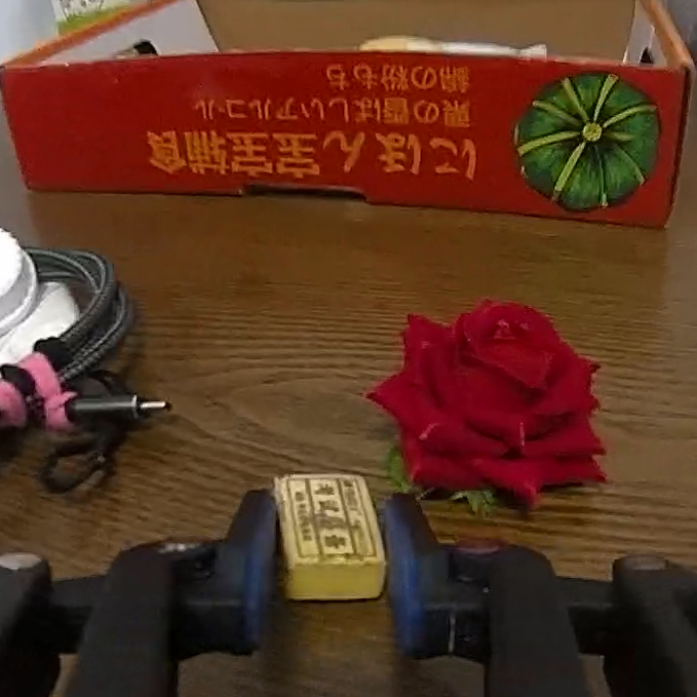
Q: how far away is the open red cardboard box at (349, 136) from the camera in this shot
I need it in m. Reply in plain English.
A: In this image, the depth of the open red cardboard box at (349, 136) is roughly 0.318m.
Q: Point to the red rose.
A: (493, 392)
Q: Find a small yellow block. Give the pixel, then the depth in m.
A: (331, 538), 0.154m
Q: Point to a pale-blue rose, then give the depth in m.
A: I can't spot any pale-blue rose.
